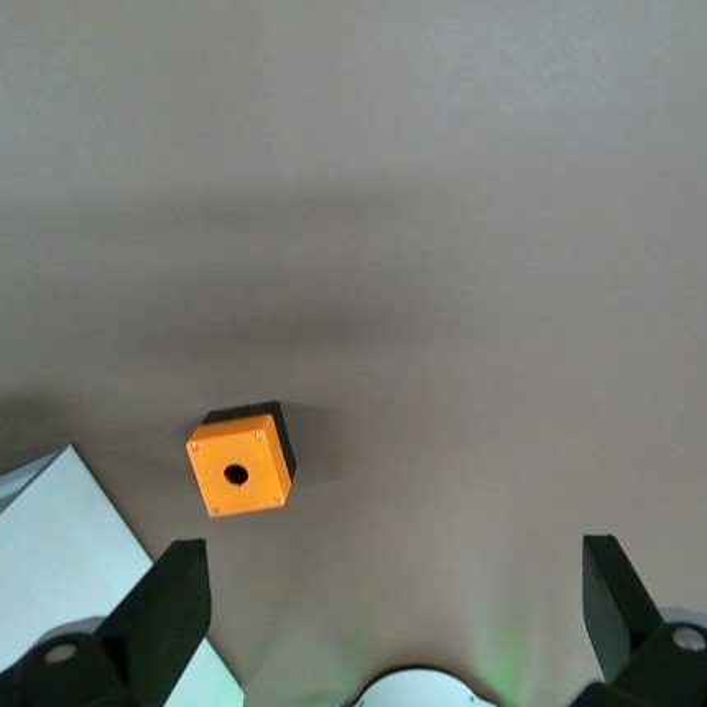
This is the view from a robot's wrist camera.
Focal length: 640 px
Determine the left-right offset of the orange box @ <242, 459> from the fingertips. I need it in centimeters. Roughly is fine.
16 cm to the left.

How far forward is the orange box @ <242, 459>, measured from the fingertips along where the gripper points in centimeters? Roughly is fine.
39 cm.

